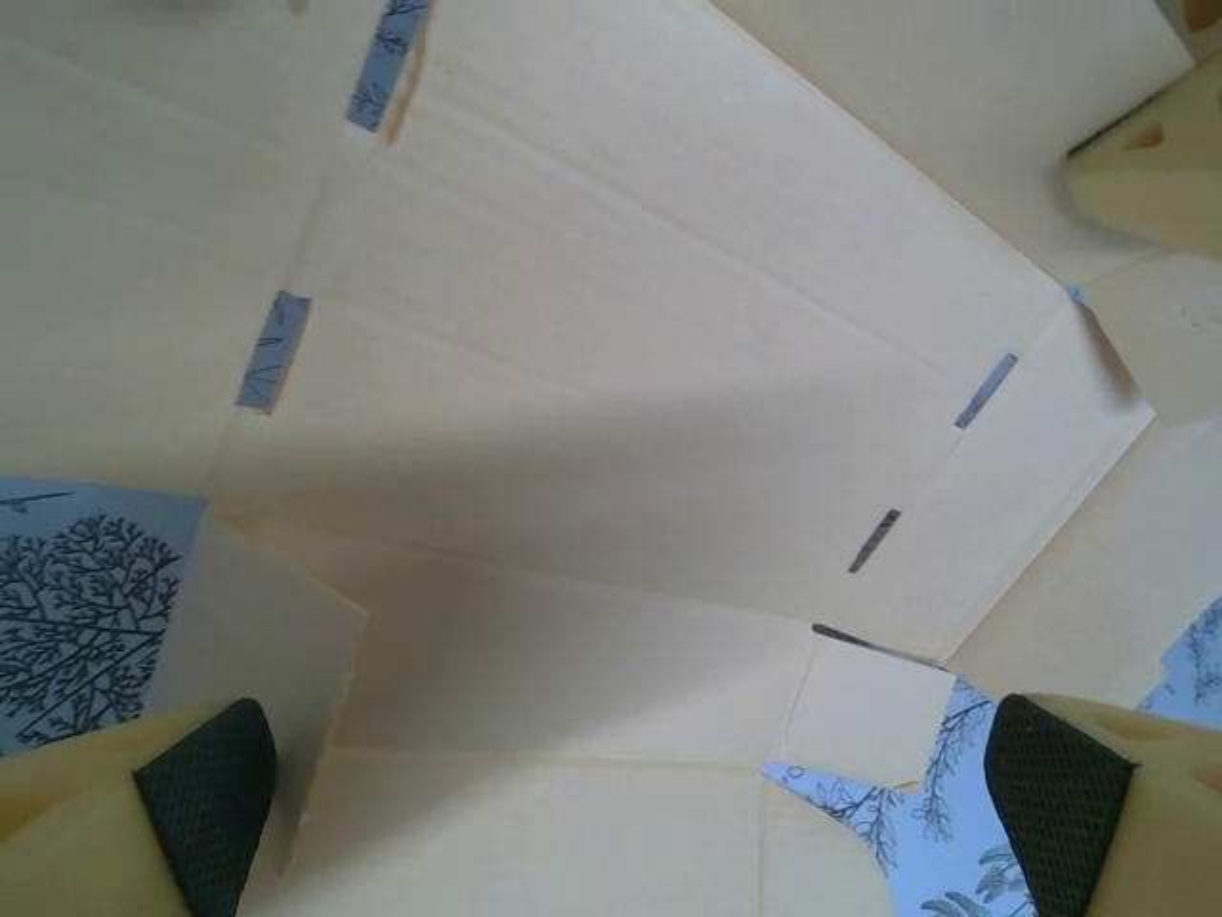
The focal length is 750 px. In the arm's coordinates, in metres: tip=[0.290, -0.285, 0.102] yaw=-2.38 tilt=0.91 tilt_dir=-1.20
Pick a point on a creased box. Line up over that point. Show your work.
Creased box: pixel (629, 384)
Where the gripper would land: (476, 737)
Gap right in the picture ≈ 0.013 m
Gap up in the picture ≈ 0.063 m
Picture right, in the arm's axes = (cos(yaw), sin(yaw)) = (cos(-2.38), sin(-2.38)) = (-0.724, -0.690)
Picture up, in the arm's axes = (-sin(yaw), cos(yaw)) = (0.690, -0.724)
Move = gap right × picture right + gap up × picture up = 0.013 × (-0.724, -0.690) + 0.063 × (0.690, -0.724) = (0.034, -0.055) m
Target = tip + move = (0.290, -0.285) + (0.034, -0.055) = (0.324, -0.340) m
Length of the move = √(0.034² + (-0.055)²) = 0.065 m
Lined up to begin with (within 0.02 m)? 0.065 ≥ 0.02, so no
